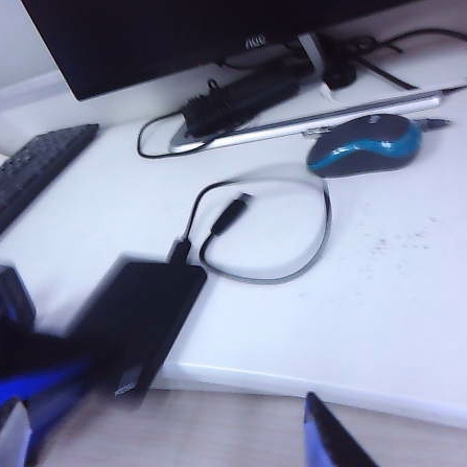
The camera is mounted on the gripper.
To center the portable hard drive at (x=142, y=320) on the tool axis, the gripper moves 5 centimetres left and 17 centimetres down.
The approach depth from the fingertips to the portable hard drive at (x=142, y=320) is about 19 centimetres.
